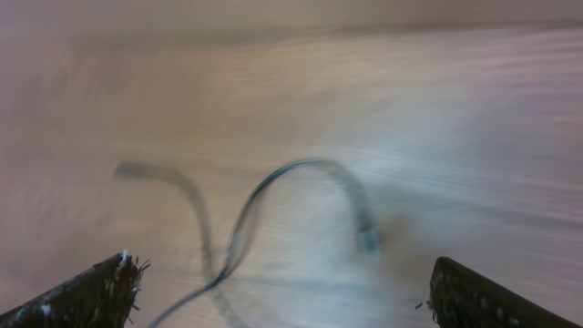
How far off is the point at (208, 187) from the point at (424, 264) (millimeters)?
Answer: 250 mm
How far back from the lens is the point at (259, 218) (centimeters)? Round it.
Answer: 33 cm
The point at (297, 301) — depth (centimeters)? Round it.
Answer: 30 cm
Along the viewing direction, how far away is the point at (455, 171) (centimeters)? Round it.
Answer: 27 cm
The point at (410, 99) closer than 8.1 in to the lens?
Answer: no
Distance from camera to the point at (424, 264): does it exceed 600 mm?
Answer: no
